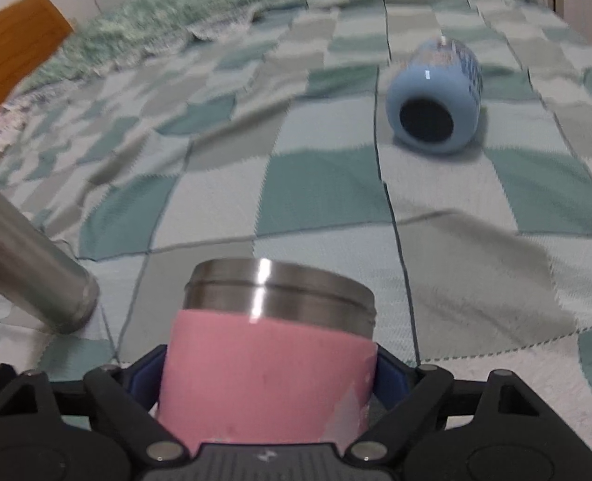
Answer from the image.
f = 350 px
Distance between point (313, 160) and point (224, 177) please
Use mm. ~87 mm.
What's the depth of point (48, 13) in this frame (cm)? ~131.7 cm.
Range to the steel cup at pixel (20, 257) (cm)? ~19.2 cm.
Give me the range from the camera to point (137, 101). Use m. ~0.575 m.
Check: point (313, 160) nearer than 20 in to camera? Yes.
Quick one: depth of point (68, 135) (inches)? ~24.1 in.
